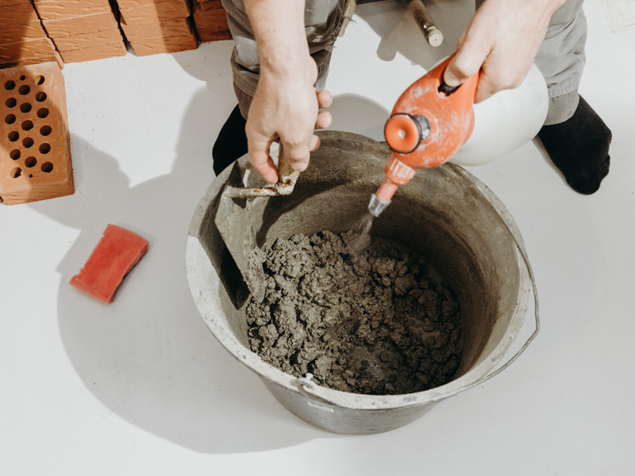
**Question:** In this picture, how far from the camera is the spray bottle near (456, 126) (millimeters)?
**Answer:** 676mm

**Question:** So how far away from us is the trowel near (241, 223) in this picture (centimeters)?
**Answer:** 83.6cm

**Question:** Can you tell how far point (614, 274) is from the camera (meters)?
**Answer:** 0.984m

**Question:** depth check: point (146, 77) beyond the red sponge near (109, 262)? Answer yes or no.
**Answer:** yes

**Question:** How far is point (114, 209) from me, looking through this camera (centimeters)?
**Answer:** 101.8cm

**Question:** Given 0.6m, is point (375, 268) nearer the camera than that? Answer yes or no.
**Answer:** no

